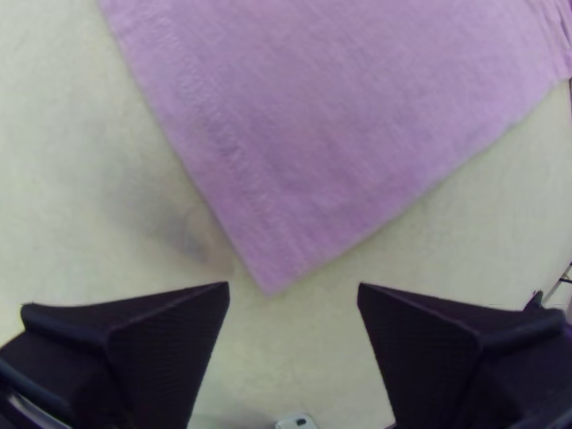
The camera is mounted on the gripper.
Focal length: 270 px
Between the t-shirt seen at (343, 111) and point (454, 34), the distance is 10.1cm.
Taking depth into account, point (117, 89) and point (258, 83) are 6.2cm apart.
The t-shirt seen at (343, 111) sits 11.8cm from the camera.
